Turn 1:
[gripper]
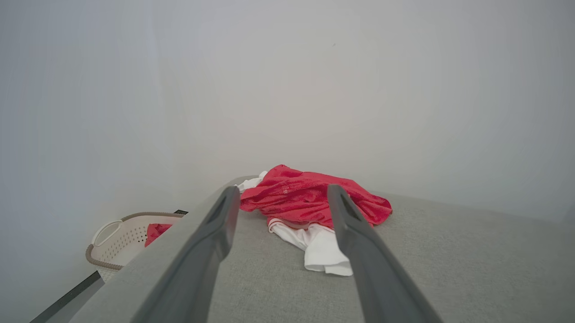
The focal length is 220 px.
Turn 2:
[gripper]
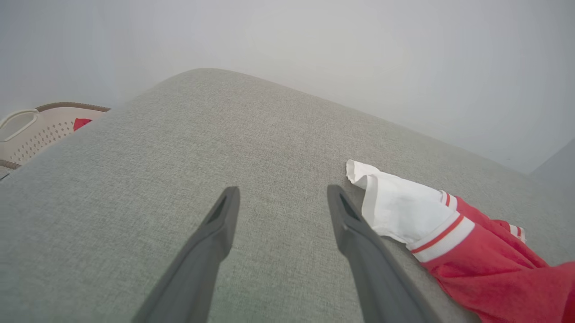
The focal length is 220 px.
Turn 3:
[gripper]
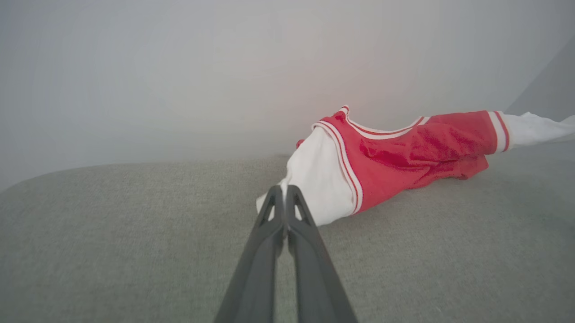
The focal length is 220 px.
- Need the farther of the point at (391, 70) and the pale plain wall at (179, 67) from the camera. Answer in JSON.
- {"value": "point at (391, 70)"}
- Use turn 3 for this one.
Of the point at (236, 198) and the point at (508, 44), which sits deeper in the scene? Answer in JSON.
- {"value": "point at (508, 44)"}
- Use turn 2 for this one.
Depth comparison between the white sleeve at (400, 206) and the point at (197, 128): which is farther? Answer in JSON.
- {"value": "point at (197, 128)"}
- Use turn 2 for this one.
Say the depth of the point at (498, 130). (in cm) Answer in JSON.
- {"value_cm": 60}
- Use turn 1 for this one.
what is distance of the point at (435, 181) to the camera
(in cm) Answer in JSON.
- {"value_cm": 65}
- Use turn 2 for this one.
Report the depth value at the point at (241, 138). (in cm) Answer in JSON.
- {"value_cm": 26}
